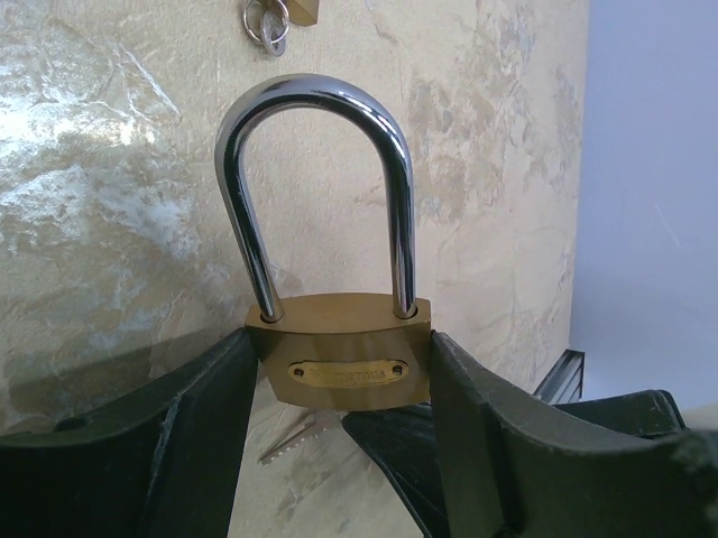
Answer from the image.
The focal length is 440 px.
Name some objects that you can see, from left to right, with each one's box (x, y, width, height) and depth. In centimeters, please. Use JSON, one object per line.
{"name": "silver key", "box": [259, 409, 83, 56], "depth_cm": 19.6}
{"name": "silver key", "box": [260, 10, 26, 47], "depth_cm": 14.8}

